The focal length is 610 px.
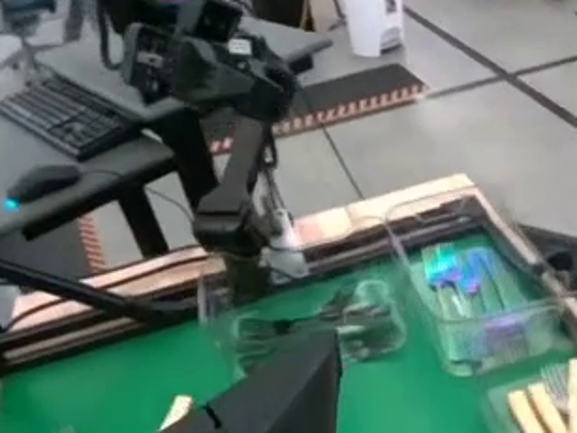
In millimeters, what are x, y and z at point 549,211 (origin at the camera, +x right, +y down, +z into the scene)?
(1053, -23, 2325)

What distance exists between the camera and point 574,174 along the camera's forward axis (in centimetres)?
251.6

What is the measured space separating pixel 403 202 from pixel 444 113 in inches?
92.74

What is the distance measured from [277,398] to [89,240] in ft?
8.739

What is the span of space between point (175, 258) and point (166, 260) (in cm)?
1.5

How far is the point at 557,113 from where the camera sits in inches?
118.40

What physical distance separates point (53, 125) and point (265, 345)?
76.9 cm

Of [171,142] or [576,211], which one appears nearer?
[171,142]

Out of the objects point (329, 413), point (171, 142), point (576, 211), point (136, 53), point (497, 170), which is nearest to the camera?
point (329, 413)

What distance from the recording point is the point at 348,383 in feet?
2.465

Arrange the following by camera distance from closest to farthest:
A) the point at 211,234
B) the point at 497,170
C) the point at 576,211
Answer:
the point at 211,234
the point at 576,211
the point at 497,170

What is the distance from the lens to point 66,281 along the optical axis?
0.843m

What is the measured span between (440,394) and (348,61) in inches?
141.02

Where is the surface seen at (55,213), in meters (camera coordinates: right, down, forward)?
(-0.391, -0.002, 1.134)

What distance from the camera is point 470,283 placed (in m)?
0.832

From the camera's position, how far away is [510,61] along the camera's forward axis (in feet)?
11.904

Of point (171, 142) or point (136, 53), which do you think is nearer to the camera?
point (136, 53)

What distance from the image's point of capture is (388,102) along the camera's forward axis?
11.263 feet

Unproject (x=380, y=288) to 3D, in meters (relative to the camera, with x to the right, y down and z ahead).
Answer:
(0.134, 0.105, 0.869)

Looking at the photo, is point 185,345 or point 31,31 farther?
point 31,31

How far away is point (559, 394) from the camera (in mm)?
646

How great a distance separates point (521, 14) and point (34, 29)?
317.2cm

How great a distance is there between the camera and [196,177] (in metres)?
1.287
